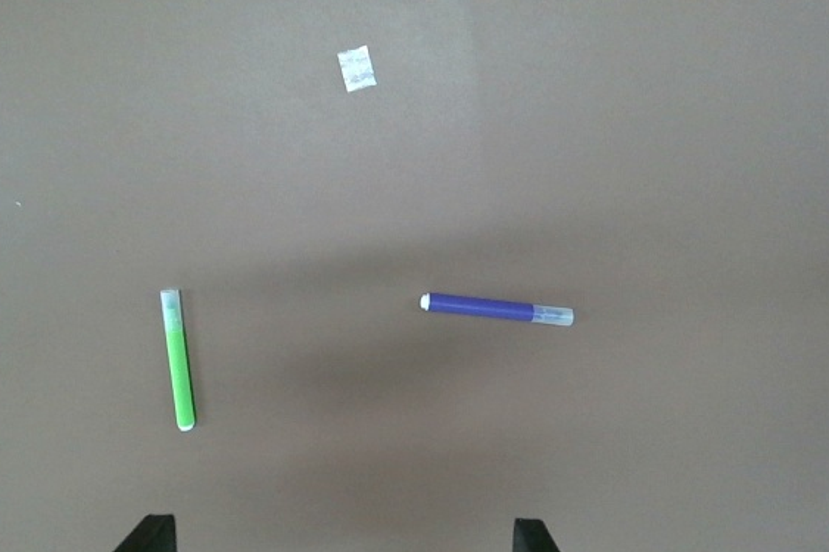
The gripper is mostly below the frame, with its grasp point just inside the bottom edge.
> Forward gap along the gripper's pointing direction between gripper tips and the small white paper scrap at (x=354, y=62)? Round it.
30 cm
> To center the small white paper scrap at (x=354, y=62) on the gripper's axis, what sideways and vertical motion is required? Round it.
1 cm to the left, 23 cm up
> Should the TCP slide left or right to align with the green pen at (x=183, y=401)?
Left
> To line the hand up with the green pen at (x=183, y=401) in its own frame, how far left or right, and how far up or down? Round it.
17 cm to the left, 5 cm down
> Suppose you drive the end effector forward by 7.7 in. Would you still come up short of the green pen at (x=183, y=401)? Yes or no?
Yes
